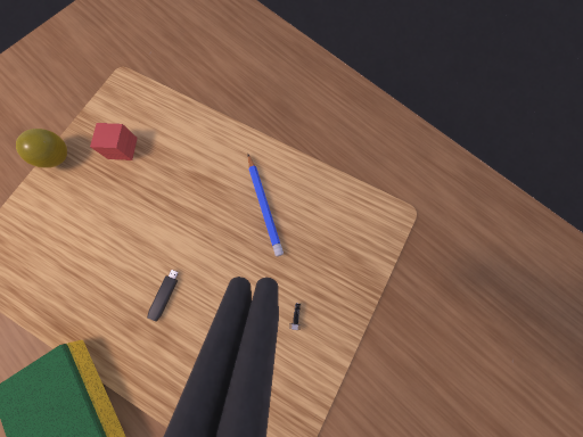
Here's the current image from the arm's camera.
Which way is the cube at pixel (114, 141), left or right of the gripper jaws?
left
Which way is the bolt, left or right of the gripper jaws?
right
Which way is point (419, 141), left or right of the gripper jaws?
right
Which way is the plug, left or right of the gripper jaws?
left
